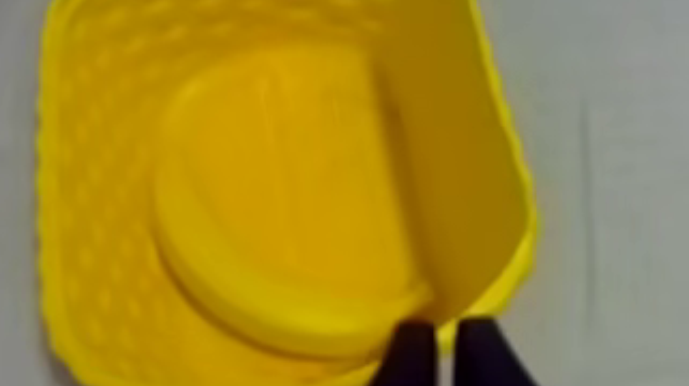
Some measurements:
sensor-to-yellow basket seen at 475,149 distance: 35 centimetres
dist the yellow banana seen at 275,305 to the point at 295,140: 9 centimetres
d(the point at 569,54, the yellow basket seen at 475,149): 15 centimetres
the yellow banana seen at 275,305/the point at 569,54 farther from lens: the point at 569,54
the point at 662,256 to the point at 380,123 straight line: 16 centimetres
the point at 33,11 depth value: 50 centimetres
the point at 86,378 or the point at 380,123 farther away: the point at 380,123
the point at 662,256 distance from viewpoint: 41 centimetres
